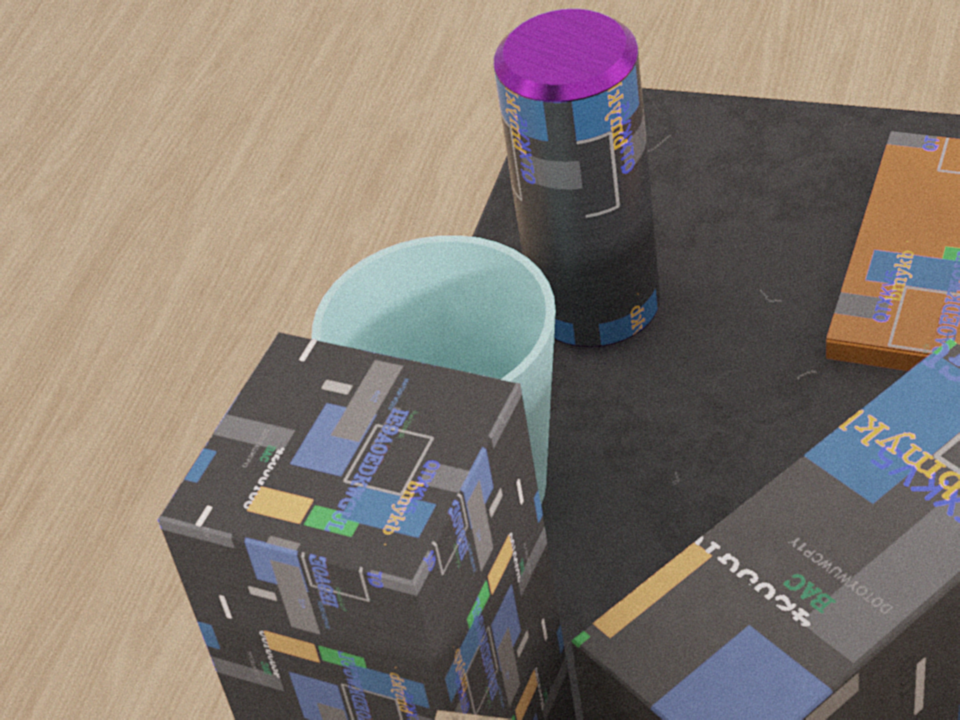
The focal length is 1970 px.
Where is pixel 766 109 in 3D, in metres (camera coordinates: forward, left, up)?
(0.884, -0.129, 0.112)

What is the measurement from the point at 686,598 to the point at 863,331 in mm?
226

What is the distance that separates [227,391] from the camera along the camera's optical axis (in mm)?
2021

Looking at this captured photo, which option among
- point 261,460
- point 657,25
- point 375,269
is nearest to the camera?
point 261,460

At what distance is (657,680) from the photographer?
1.825 feet

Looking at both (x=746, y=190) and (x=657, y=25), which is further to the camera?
(x=657, y=25)

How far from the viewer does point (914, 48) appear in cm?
226.4

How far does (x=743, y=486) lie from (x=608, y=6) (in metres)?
1.73

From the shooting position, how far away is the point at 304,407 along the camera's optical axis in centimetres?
52.3

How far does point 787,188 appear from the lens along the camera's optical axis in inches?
33.28

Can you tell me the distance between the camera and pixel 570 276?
762 mm

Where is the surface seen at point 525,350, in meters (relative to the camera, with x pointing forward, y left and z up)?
(0.723, -0.017, 0.003)

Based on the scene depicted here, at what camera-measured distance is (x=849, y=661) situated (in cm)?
55.2

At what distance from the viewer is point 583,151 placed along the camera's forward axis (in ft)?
2.35

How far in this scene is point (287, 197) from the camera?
2223mm

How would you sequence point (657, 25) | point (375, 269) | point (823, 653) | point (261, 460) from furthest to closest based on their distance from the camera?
1. point (657, 25)
2. point (375, 269)
3. point (823, 653)
4. point (261, 460)

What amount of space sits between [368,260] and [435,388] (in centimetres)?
19.6

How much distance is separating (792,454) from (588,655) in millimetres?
202

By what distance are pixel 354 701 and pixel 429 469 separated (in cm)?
7.4

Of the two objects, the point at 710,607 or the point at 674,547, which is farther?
the point at 674,547

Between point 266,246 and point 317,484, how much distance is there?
168.5cm

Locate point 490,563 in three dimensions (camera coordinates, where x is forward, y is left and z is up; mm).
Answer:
(526, -3, -54)

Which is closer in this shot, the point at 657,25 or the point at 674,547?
the point at 674,547
